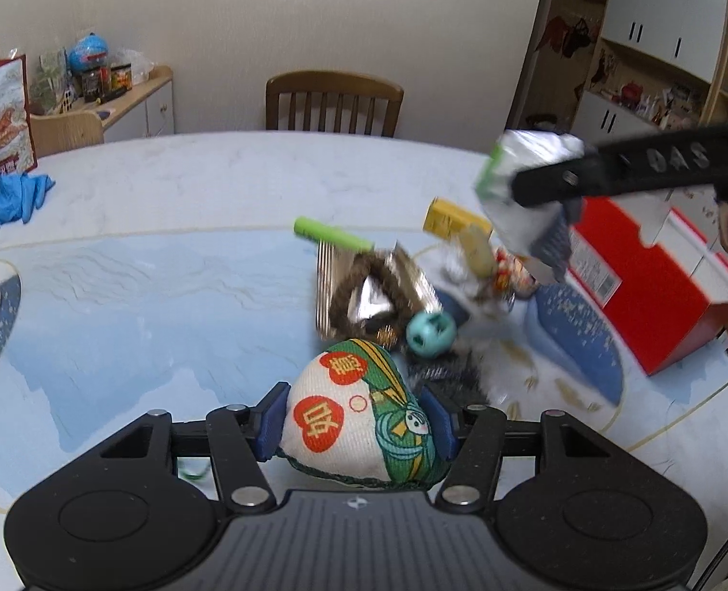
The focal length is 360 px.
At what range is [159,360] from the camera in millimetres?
222

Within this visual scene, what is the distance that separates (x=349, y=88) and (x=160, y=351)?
109.0cm

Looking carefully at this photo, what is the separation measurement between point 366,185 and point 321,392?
1.234 feet

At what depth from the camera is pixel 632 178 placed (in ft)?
0.306

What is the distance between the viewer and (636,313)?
0.299 meters

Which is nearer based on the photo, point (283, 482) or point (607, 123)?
point (283, 482)

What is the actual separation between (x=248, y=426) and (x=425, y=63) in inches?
52.97

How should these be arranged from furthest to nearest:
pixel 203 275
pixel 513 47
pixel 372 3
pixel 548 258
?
pixel 513 47 > pixel 372 3 > pixel 203 275 > pixel 548 258

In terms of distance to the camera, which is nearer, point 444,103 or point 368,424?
point 368,424

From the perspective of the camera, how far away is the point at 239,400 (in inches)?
8.41

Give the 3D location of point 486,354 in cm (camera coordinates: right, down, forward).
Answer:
(9.8, 4.7, 27.6)

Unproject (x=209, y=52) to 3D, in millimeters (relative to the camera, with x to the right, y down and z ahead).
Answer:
(-494, -796, 894)

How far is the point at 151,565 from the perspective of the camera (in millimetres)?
35

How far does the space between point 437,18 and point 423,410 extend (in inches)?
52.46

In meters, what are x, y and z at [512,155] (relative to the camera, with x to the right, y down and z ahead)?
(0.074, -0.070, 0.159)

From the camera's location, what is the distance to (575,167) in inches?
4.55

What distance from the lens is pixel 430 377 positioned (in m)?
0.221

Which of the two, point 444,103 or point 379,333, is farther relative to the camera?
point 444,103

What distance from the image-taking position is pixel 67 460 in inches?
5.91

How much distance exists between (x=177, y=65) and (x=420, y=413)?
4.172ft

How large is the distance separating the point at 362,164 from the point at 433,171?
116 millimetres

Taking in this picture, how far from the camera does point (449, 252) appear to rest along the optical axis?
366mm

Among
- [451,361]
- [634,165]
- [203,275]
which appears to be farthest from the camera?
[203,275]
